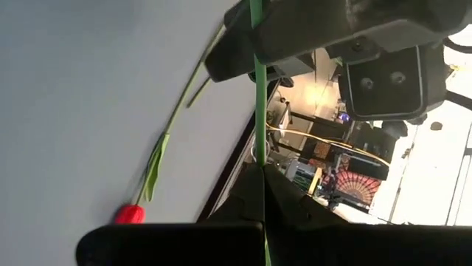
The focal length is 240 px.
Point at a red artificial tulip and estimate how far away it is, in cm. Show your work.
Location: (131, 214)
Opposite edges: (117, 214), (144, 214)
Span in pixels = 144 - 117 = 27 px
Physical span: about 3.3 cm
Distance from the camera = focal length * physical span / span in pixels = 240 * 3.3 / 27 = 29.3 cm
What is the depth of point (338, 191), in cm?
326.6
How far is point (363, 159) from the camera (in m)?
2.832
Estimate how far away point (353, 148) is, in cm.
280.9
